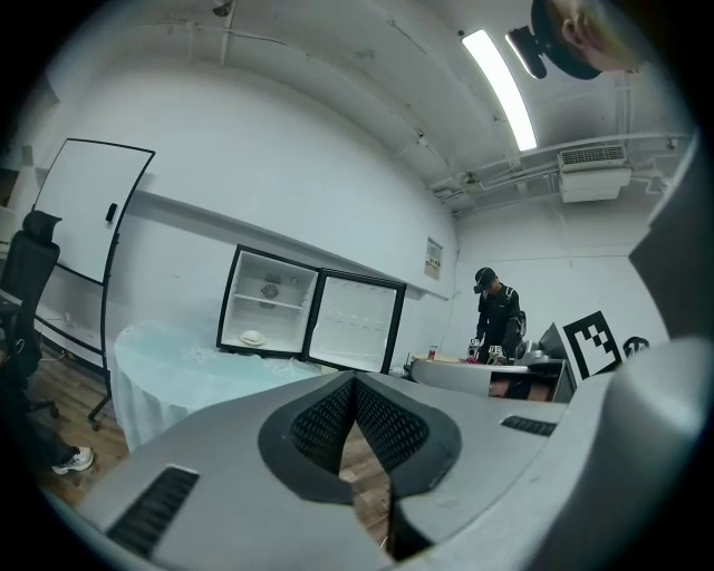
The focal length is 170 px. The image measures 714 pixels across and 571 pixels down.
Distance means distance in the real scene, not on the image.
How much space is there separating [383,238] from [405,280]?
56.1 cm

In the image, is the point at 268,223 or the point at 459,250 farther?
the point at 459,250

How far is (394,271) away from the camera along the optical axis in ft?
5.88

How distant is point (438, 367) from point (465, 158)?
2.71 metres

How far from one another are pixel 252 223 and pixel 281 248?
294 mm

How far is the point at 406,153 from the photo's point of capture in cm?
175.8

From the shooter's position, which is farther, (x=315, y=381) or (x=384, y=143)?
(x=384, y=143)

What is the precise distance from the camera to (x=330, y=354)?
0.73 meters

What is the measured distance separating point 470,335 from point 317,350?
244.7cm

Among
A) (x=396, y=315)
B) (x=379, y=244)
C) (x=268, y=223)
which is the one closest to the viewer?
(x=396, y=315)

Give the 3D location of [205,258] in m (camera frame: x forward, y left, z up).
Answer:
(0.955, 1.075, 0.200)

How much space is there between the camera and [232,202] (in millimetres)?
933

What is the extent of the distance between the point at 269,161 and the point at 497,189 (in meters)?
2.99

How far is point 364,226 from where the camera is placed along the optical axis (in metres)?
1.56

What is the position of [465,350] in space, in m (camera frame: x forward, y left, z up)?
(2.207, -1.644, -0.979)

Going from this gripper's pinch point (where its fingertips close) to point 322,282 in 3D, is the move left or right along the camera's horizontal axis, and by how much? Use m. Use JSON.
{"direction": "left", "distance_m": 0.168}

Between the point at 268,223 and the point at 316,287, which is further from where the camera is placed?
the point at 268,223

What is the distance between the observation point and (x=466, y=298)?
7.824ft

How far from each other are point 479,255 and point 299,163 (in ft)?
8.97

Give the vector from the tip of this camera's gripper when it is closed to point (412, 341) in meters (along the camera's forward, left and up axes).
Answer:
(2.030, -0.730, -0.694)

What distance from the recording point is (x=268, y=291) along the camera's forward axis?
0.88 meters

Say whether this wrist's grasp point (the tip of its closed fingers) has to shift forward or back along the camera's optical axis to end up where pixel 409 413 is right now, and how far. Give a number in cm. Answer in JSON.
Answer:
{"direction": "back", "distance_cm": 4.9}

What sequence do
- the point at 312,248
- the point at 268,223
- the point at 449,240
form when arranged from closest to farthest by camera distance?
the point at 268,223 < the point at 312,248 < the point at 449,240

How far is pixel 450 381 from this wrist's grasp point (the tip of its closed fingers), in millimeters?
73

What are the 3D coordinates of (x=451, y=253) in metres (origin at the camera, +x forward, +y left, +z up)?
(2.561, -1.561, 0.541)

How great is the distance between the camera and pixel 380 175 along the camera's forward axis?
1677 mm

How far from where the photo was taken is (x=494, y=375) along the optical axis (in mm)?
97
